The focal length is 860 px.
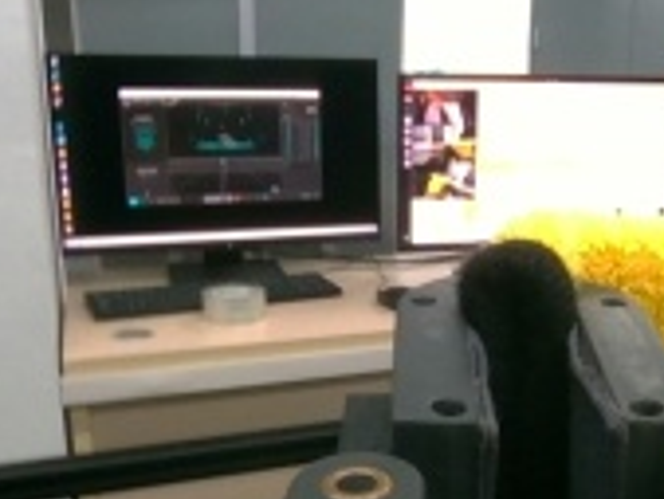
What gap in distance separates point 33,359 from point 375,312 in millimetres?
544

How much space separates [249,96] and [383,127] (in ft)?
0.895

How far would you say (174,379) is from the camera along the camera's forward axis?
4.070 ft

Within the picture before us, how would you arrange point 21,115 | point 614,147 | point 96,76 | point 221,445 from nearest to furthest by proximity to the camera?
point 221,445 < point 21,115 < point 96,76 < point 614,147

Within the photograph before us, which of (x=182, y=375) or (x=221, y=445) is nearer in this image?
(x=221, y=445)

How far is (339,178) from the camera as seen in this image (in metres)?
1.722

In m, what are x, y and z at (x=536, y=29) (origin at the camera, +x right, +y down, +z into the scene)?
(1.146, -1.222, 4.737)

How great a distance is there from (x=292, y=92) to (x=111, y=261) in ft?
1.572

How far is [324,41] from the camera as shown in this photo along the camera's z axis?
1.887 metres

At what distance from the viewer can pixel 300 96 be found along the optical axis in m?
1.676

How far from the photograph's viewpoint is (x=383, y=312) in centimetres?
145.5

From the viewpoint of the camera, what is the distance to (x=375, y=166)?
174.0 cm

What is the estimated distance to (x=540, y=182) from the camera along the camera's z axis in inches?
69.09

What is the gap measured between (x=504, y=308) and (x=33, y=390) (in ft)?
3.984

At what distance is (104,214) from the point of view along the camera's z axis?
5.279 feet

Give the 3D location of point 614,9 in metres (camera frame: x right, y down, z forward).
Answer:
(1.640, -1.384, 4.865)

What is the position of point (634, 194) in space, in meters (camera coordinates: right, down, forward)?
(0.652, -0.119, 1.787)

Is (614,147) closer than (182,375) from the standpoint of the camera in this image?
No

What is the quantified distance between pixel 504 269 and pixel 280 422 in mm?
1259

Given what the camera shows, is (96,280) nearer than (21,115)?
No

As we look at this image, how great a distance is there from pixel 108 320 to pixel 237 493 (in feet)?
1.136

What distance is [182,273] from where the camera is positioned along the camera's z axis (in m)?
1.706

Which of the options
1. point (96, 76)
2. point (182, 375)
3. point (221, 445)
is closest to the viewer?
point (221, 445)
